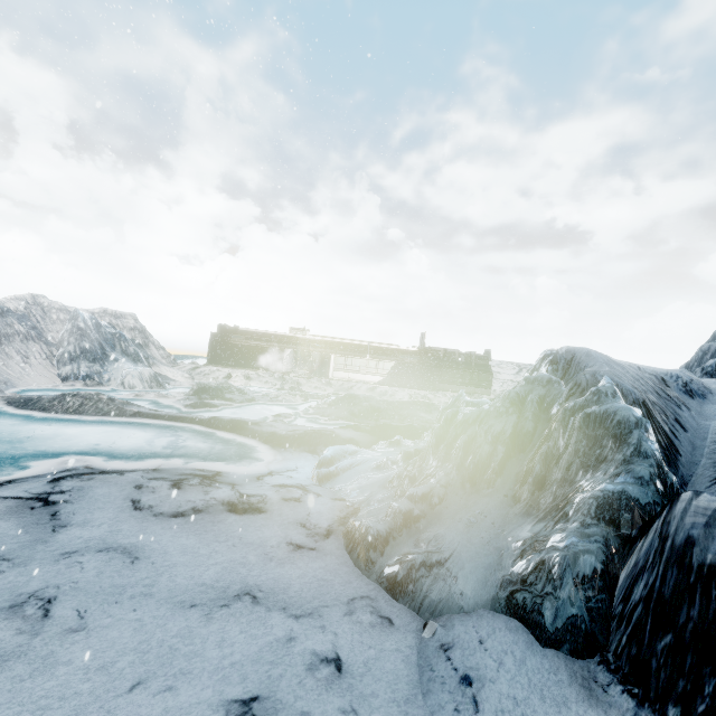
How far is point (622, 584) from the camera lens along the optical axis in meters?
4.69

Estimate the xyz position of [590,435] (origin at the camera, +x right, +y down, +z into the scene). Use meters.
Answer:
(4.06, 1.36, 6.26)

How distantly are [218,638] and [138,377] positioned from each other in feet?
82.4

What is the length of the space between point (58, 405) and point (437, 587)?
749 inches

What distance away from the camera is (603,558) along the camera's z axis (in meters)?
4.87

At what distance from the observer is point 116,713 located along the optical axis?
396cm

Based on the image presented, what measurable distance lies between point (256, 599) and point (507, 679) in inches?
153

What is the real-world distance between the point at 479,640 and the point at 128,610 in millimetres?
5225

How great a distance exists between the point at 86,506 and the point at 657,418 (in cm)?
1291

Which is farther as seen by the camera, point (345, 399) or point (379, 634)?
point (345, 399)

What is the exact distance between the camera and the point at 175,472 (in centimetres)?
1098

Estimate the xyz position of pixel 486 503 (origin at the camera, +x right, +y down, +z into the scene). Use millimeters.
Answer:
(2554, 2910, 7137)

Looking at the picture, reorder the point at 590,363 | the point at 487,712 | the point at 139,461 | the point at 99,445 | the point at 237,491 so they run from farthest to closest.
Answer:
the point at 99,445
the point at 139,461
the point at 237,491
the point at 590,363
the point at 487,712

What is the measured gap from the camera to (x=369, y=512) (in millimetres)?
9047

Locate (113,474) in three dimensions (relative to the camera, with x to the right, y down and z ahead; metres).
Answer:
(-6.85, 3.28, 10.03)

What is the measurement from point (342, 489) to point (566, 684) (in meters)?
7.04

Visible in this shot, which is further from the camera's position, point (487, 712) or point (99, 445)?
point (99, 445)

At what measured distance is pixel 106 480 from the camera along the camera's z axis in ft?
31.6

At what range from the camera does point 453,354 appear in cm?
4250

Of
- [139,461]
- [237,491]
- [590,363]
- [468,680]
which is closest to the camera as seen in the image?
[468,680]

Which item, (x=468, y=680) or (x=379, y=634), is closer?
(x=468, y=680)

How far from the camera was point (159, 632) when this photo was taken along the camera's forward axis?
5086mm

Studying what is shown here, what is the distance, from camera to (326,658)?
4.95 m
